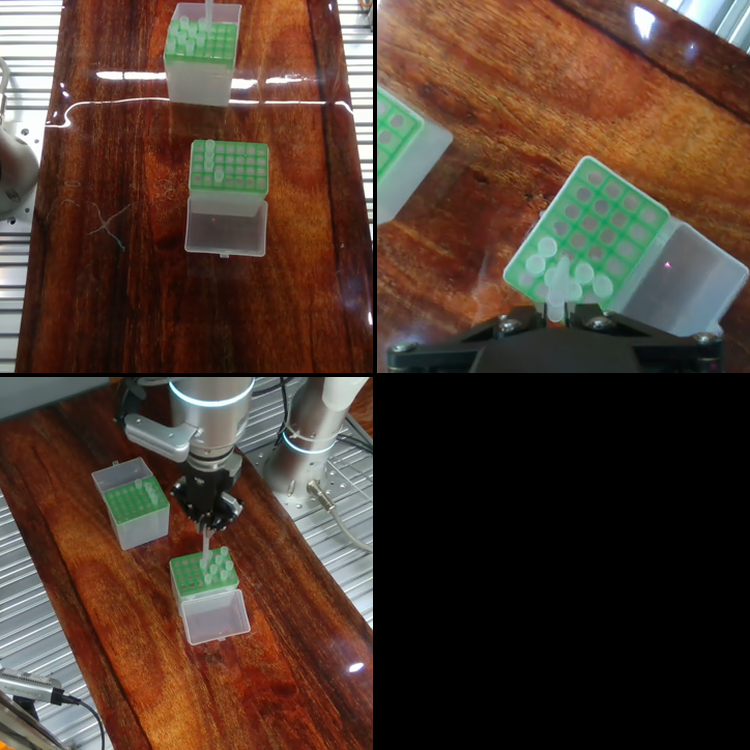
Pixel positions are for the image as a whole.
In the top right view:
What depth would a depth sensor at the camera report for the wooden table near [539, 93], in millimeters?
514mm
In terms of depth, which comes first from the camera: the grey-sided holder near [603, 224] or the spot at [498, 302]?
the grey-sided holder near [603, 224]
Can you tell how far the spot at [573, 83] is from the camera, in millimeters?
513mm
